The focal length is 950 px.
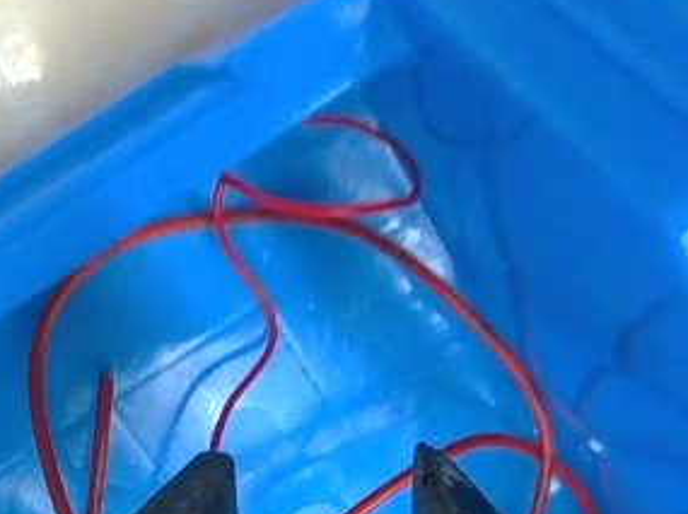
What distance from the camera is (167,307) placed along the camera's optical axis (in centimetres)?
20.6

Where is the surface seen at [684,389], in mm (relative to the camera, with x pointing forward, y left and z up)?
(129, -47, -18)

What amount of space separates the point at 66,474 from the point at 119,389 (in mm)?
23

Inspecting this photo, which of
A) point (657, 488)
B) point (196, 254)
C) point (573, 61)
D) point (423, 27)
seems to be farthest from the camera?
point (196, 254)

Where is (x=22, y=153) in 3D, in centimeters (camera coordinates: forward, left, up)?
(19.5, 6.6, 2.1)

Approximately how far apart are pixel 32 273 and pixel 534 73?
0.265ft

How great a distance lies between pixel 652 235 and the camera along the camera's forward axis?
0.111m

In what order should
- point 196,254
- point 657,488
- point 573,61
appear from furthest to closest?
point 196,254 > point 657,488 > point 573,61

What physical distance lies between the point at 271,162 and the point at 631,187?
0.104m

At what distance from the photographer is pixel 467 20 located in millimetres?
136

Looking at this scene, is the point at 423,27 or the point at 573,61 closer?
the point at 573,61

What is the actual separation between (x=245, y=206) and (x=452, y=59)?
0.075 metres

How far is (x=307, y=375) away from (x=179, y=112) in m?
0.087

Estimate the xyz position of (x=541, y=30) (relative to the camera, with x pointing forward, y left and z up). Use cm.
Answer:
(12.9, -2.6, 3.0)

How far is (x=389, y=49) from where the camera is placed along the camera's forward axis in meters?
0.151

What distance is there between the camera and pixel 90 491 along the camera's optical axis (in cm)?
20.9

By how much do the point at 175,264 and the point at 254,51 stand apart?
0.069m

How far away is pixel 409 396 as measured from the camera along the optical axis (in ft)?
0.736

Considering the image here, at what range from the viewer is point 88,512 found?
210mm

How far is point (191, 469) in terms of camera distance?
0.134 m

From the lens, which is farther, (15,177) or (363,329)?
(363,329)

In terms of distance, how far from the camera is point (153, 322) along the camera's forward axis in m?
0.206
